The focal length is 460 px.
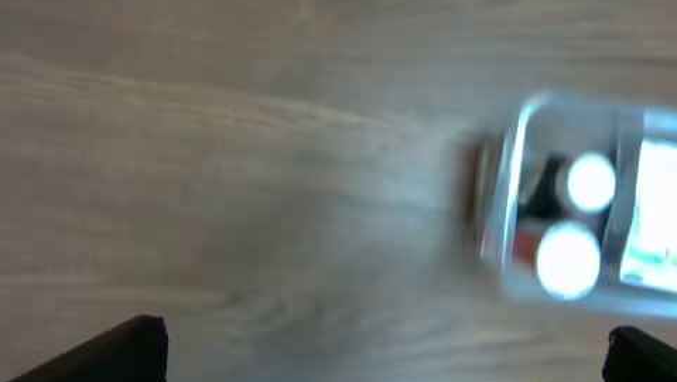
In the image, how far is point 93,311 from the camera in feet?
1.247

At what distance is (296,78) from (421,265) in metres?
0.185

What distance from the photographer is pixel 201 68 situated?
1.260 feet

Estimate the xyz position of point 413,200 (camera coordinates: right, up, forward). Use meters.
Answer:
(0.063, -0.007, 0.376)

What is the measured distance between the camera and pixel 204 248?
37.9 cm

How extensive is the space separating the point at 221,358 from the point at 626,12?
0.453m

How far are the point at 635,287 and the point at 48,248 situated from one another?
0.479 m

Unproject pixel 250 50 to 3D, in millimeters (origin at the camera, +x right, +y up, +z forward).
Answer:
(-71, 116, 384)

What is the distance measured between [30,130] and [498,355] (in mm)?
418

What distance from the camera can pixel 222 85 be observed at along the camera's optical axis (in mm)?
383

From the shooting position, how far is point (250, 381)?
0.375 metres

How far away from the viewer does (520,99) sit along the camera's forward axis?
37.7 centimetres

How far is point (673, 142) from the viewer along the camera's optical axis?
1.076 feet

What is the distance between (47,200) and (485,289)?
1.174 ft

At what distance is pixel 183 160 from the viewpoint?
1.254ft

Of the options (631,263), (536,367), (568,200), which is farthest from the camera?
(536,367)

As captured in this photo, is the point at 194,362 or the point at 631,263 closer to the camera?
the point at 631,263

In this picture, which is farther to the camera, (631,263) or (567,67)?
(567,67)

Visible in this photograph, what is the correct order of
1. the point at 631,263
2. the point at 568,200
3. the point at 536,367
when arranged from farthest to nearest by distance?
the point at 536,367, the point at 631,263, the point at 568,200

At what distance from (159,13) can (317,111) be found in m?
0.152

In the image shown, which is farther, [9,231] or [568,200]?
[9,231]

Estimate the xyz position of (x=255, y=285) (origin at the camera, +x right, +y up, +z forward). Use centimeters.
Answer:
(-6.5, -7.5, 37.7)

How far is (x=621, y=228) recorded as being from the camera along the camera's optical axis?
33.9 centimetres
